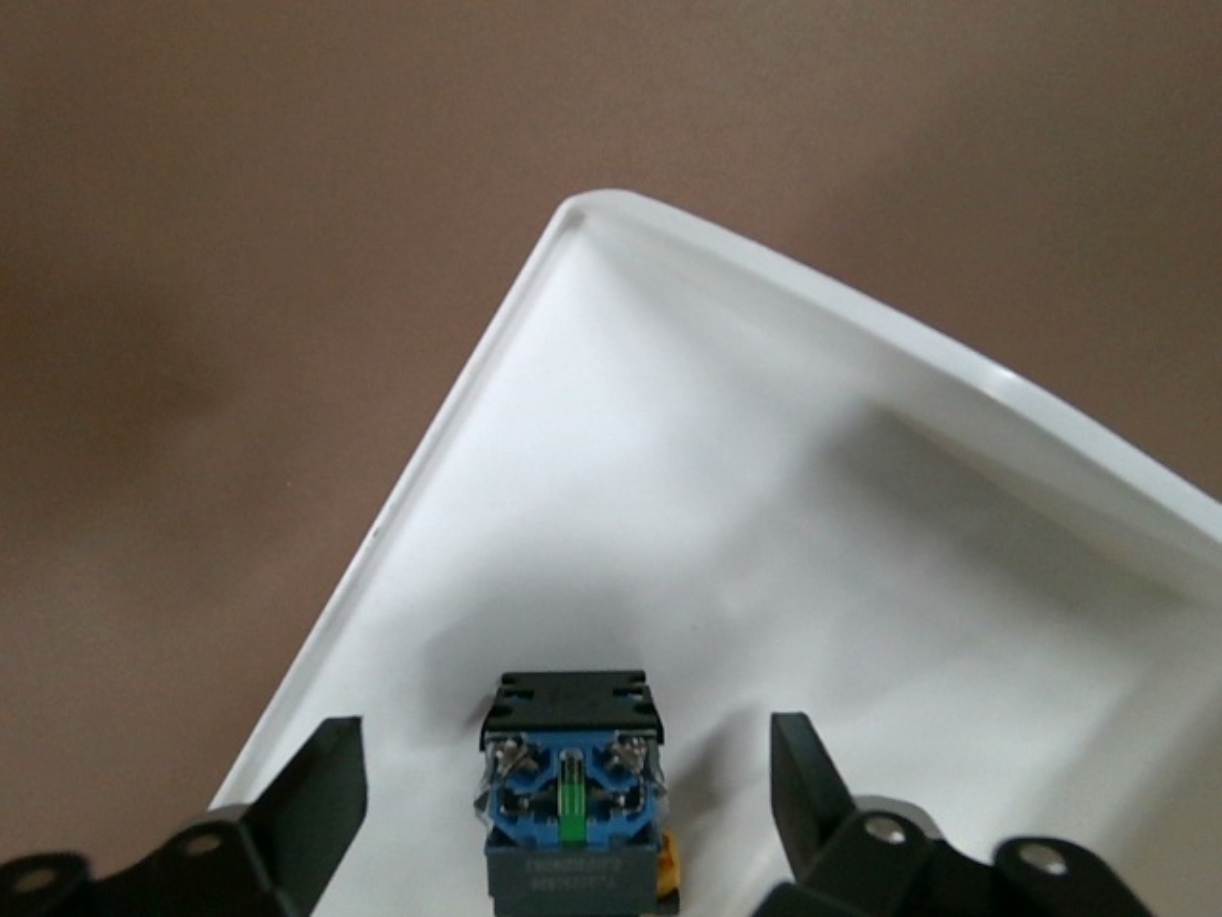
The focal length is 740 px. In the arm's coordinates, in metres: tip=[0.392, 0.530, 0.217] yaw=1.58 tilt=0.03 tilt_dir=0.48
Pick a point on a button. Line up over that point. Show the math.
Button: pixel (569, 791)
Going straight down, the gripper lands at: (566, 730)
Error right in the image ≈ 0.002 m
Error up in the image ≈ 0.001 m
Image right, in the arm's axes = (cos(yaw), sin(yaw)) = (cos(1.58), sin(1.58)) = (-0.009, 1.000)
Image up, in the arm's axes = (-sin(yaw), cos(yaw)) = (-1.000, -0.009)
Move = error right × image right + error up × image up = 0.002 × (-0.009, 1.000) + 0.001 × (-1.000, -0.009) = (-0.001, 0.002) m
Goal = tip + move = (0.392, 0.530) + (-0.001, 0.002) = (0.391, 0.532) m
Length of the move = √((-0.001)² + 0.002²) = 0.002 m
Lined up already (within 0.02 m)? 0.002 < 0.02, so yes
